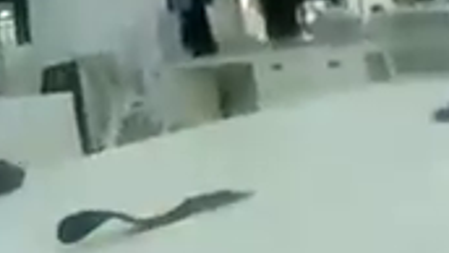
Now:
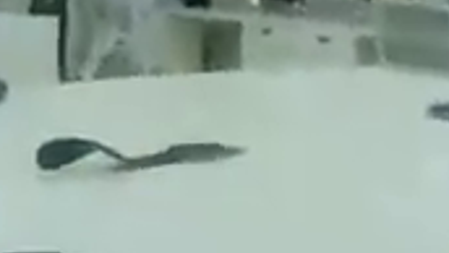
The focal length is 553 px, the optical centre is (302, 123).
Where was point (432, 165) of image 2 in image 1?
[433, 171]
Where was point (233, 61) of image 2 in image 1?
[249, 102]
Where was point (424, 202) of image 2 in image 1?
[424, 209]
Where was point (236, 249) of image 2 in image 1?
out of view
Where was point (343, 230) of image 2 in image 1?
[344, 251]
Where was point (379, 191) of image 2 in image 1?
[380, 207]
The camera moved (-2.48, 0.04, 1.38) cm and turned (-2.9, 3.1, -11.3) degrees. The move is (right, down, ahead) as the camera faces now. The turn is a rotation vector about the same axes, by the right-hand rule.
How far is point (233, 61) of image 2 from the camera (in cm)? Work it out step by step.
Match in image 1: (249, 102)
Lens distortion: small
With the camera's turn undone = (249, 102) rotated by (2.9, -3.1, 11.3) degrees = (227, 61)
Parallax in x = 227 − 233 = -6 px, too small to triangulate
Depth by eye ≈ 333.2 cm
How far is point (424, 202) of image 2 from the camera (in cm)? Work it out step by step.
Match in image 1: (424, 209)
Lens distortion: small
With the camera's turn undone = (424, 209) rotated by (2.9, -3.1, 11.3) degrees = (376, 199)
Parallax in x = 376 − 424 = -48 px
Pixels from centre = 376 − 302 = 74 px
Depth = (focal length × move right − pixels from centre × move ahead) / parallax = (553 × (-2.48) − 74 × 1.38) / (-48) = (-1371.44 − 102.12) / (-48) = -1473.56 / (-48) = 30.7 cm
